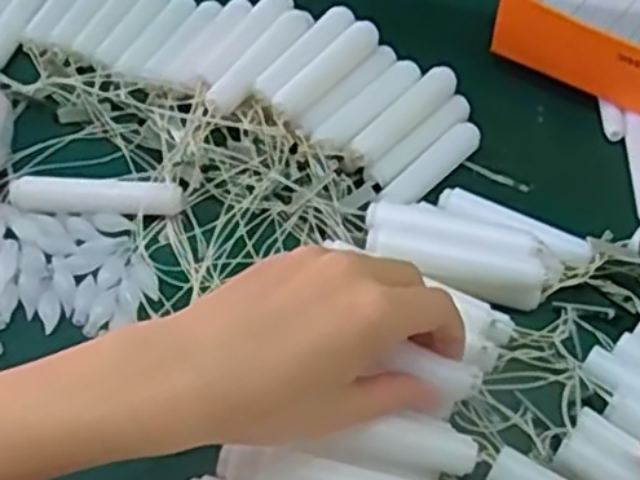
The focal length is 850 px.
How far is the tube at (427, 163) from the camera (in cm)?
49.9
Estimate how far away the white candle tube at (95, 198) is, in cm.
47.4
